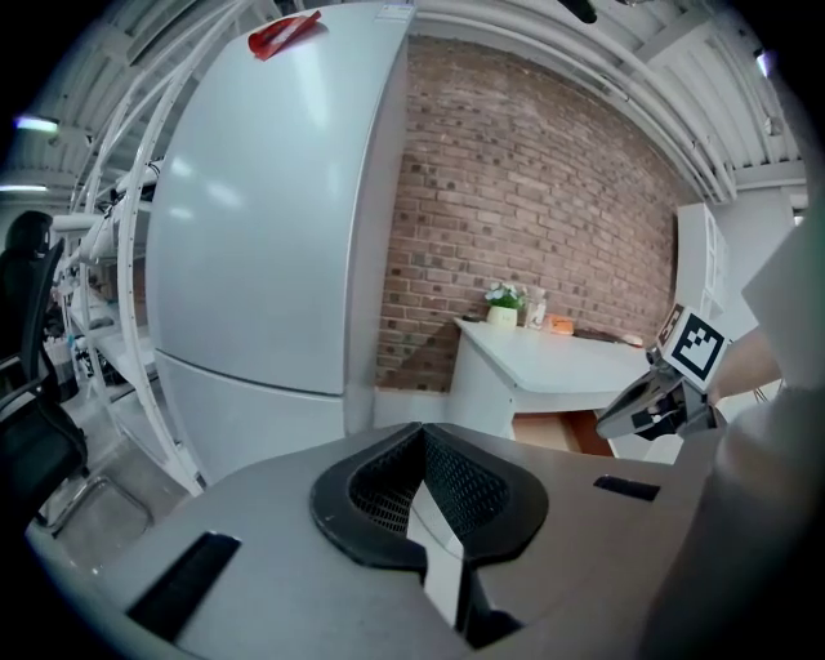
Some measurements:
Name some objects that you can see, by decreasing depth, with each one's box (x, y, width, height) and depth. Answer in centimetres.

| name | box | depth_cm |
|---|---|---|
| orange box | [545, 315, 29, 20] | 78.7 |
| green potted plant | [485, 282, 40, 45] | 75.6 |

